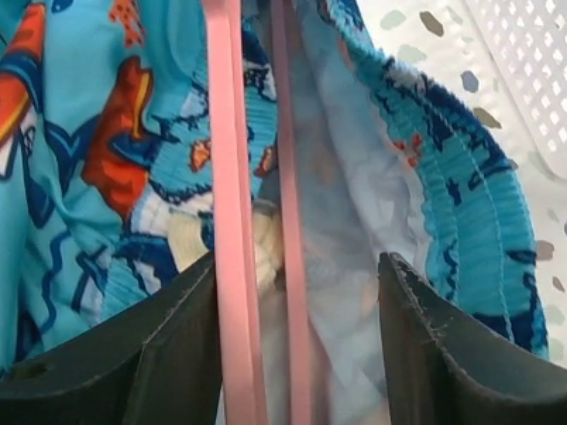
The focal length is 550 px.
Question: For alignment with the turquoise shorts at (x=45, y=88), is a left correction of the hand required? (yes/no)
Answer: Yes.

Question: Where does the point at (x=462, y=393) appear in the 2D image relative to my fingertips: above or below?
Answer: Below.

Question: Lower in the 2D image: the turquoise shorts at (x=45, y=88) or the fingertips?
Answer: The fingertips.

